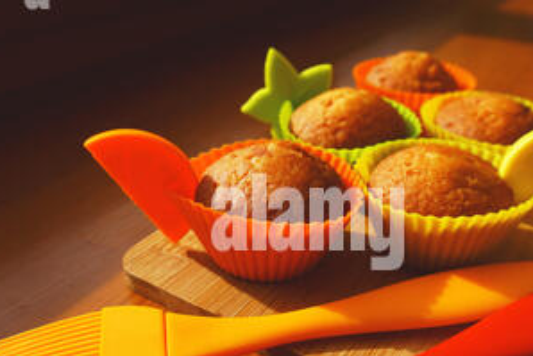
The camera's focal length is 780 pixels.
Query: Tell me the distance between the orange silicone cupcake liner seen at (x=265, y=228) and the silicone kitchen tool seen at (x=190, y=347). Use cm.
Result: About 5.0 cm.
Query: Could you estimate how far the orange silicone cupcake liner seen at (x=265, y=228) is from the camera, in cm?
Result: About 27.7 cm.
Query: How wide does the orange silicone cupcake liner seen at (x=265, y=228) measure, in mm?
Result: About 59 mm.
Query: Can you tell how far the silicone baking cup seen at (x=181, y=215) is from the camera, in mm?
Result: About 311 mm.
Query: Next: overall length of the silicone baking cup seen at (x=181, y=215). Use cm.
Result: About 10.0 cm.
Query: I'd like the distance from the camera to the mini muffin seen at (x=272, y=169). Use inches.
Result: About 11.7 in.
